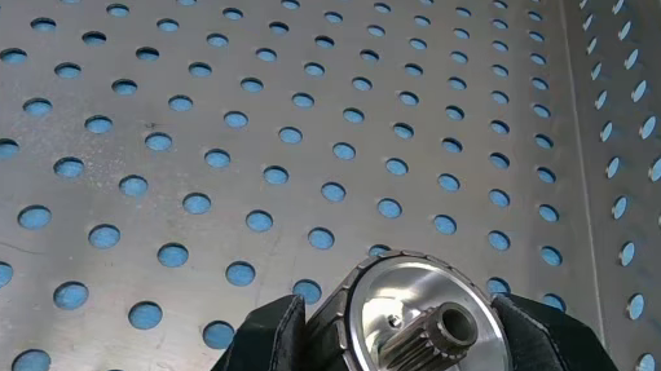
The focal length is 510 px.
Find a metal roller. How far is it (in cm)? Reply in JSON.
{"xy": [408, 366], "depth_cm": 8.4}
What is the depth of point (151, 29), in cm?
14.7
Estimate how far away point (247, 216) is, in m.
0.121
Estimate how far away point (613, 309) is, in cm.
12.3
